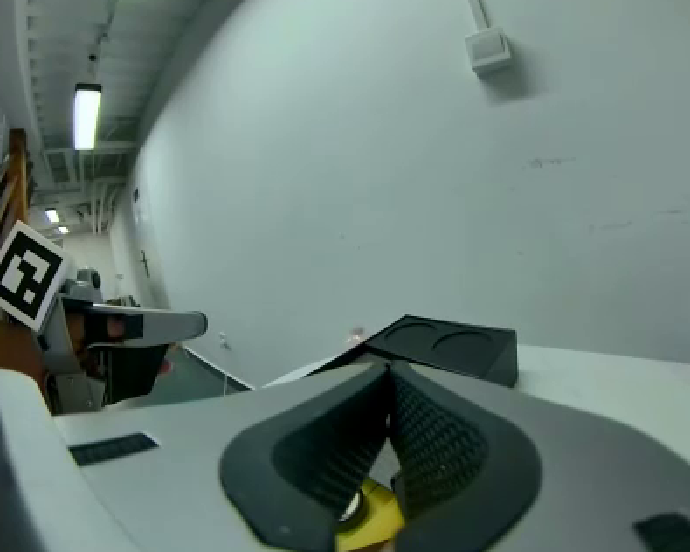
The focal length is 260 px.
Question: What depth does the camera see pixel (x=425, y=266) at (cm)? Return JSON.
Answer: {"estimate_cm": 66.3}

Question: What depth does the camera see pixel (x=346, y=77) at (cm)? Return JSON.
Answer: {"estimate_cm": 64.8}

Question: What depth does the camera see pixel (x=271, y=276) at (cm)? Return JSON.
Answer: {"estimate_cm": 114.8}

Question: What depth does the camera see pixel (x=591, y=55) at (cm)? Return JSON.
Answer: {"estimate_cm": 26.5}

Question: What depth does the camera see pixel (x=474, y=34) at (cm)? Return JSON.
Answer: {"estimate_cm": 37.0}

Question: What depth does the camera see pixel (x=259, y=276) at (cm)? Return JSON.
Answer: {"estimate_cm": 121.8}

